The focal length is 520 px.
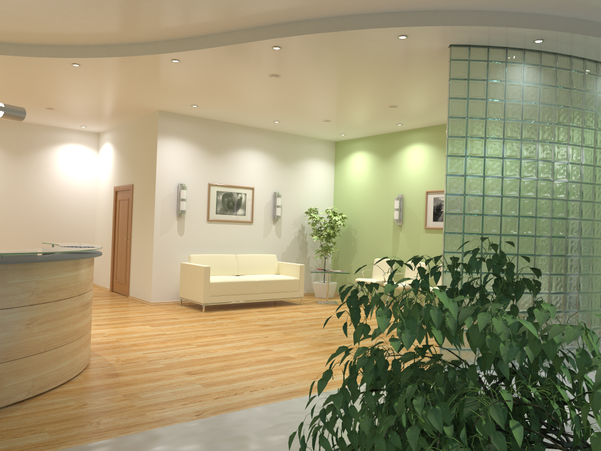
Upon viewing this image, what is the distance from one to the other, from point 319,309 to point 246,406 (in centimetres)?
517

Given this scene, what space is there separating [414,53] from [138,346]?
448 centimetres

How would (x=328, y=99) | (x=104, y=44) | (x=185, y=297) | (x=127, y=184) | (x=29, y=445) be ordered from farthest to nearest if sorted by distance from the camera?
(x=127, y=184), (x=185, y=297), (x=328, y=99), (x=104, y=44), (x=29, y=445)

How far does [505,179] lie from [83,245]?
4.41m

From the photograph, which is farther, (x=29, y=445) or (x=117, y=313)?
(x=117, y=313)

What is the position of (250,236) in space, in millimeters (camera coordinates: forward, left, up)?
(10139, 978, -212)

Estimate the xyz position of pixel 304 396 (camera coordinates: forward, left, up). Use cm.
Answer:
(431, -3, -142)

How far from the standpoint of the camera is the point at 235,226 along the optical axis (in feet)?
32.6

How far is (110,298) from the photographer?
9.60 m

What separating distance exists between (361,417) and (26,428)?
3.64 meters

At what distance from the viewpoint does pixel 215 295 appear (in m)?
8.49

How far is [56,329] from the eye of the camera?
14.0 feet

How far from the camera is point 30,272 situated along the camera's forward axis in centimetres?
396

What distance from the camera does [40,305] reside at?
4.06m

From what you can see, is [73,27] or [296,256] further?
[296,256]

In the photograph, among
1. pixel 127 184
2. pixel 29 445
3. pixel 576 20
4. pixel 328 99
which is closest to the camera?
pixel 29 445

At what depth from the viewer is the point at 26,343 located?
12.9 ft

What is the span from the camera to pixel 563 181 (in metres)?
5.57

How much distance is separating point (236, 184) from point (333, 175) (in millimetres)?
2491

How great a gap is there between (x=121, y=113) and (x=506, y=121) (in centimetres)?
666

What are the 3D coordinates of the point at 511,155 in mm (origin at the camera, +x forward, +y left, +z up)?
(5424, -2199, 731)

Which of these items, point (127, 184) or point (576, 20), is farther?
point (127, 184)

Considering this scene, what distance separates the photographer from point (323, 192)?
444 inches
